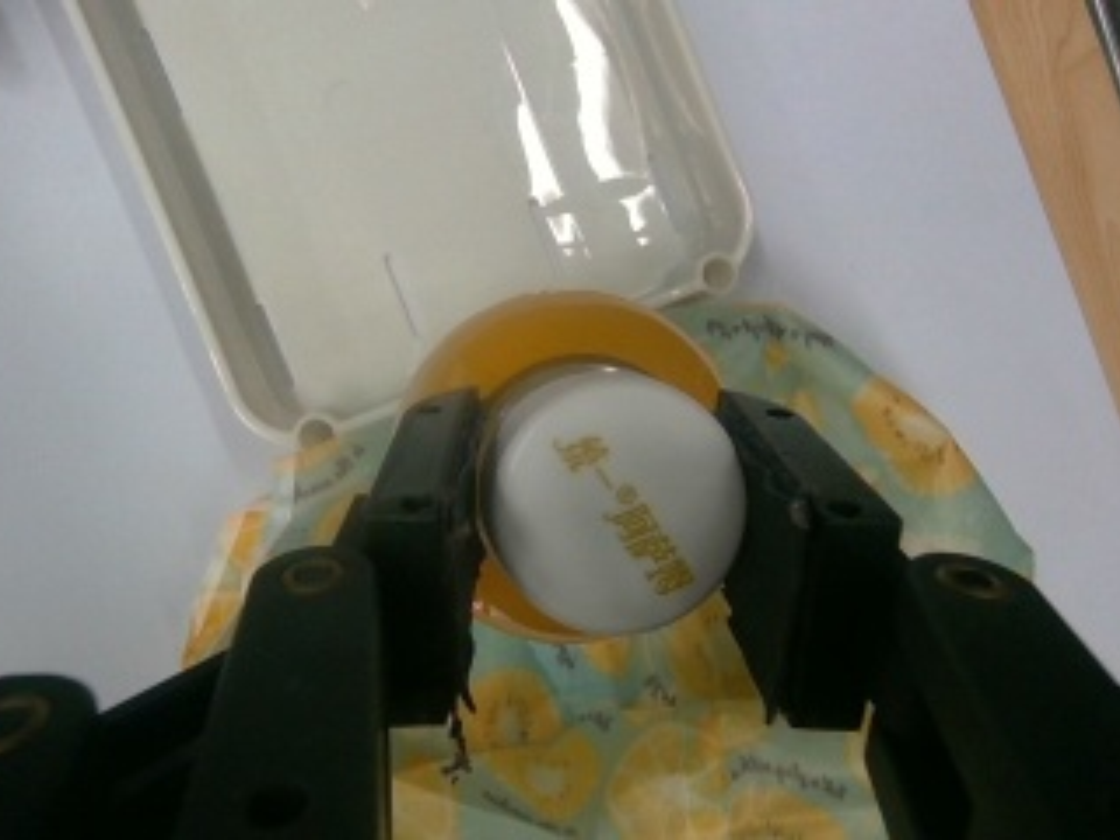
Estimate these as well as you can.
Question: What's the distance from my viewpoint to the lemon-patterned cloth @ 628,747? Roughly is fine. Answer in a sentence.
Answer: The lemon-patterned cloth @ 628,747 is at a depth of 26 cm.

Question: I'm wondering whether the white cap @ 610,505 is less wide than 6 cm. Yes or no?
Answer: Yes

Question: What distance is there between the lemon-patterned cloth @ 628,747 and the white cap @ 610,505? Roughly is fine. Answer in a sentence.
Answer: In the real scene, the lemon-patterned cloth @ 628,747 and the white cap @ 610,505 are separated by 21 cm, point to point.

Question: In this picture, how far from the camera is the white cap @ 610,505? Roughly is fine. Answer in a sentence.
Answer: From the lens, the white cap @ 610,505 is about 9 cm away.

